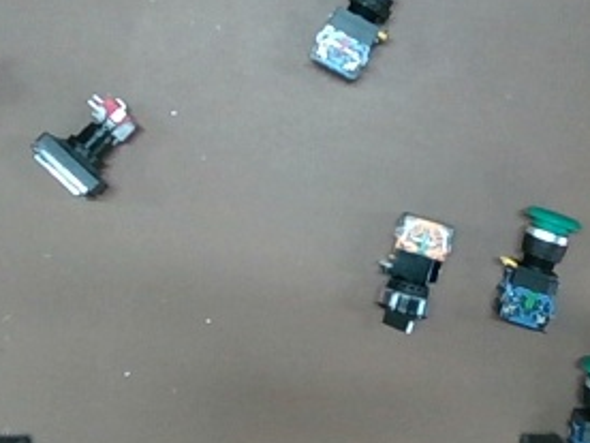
* **3D dist the surface at 180,118 to the surface at 176,437:** 8.7 inches
* **sensor-to-surface at 137,307 distance:** 23.0 inches
* **the surface at 180,22 distance from lens:** 22.3 inches
* **sensor-to-surface at 321,234 distance:** 22.6 inches
* **the surface at 9,78 camera distance:** 22.7 inches
* **estimated depth of the surface at 390,11:** 21.8 inches
* **lens-to-surface at 176,437 distance:** 23.3 inches
